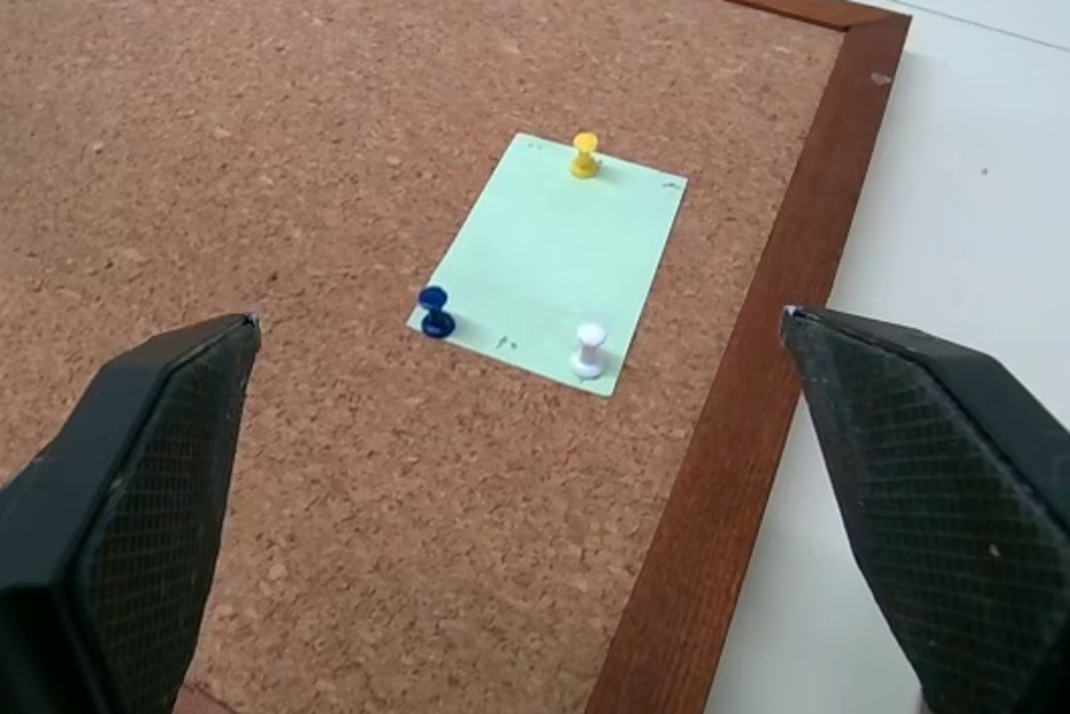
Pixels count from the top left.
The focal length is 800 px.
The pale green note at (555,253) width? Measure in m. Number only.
0.050
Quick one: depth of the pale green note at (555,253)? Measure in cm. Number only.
20.3
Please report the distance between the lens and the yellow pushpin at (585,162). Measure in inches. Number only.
8.6
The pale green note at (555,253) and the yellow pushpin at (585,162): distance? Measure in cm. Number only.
3.1
